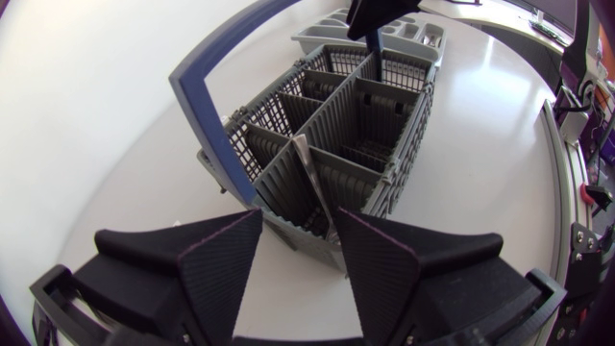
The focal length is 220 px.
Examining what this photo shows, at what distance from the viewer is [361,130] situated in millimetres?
257

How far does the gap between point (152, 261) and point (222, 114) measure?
0.431 meters

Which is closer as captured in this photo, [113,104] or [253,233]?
[253,233]

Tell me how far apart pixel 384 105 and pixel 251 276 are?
0.793ft

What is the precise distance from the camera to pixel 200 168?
34.5cm

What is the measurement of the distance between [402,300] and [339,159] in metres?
0.126

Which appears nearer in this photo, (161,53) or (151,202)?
(151,202)

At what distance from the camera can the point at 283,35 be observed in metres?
0.682

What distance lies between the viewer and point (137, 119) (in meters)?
0.489

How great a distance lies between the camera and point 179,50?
520 mm

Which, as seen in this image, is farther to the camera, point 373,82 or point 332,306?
point 373,82

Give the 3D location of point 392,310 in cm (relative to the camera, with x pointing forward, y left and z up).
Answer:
(4.8, -2.7, -4.5)

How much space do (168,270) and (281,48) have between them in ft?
2.173

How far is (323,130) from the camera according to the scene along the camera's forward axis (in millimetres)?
205

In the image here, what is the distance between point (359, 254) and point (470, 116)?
0.340 meters

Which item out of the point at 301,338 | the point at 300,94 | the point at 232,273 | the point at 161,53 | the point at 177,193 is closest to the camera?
the point at 232,273

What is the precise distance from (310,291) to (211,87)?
1.766 ft

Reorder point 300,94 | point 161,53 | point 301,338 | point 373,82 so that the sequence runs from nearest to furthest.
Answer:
point 301,338 → point 373,82 → point 300,94 → point 161,53

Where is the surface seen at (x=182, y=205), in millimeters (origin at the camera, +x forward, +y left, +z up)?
(304, 184, -76)

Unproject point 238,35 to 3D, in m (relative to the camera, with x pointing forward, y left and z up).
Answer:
(0.089, 0.028, 0.058)

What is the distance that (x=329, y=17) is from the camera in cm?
55.9

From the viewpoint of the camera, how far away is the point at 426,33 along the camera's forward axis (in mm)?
454

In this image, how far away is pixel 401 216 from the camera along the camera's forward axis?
216 mm
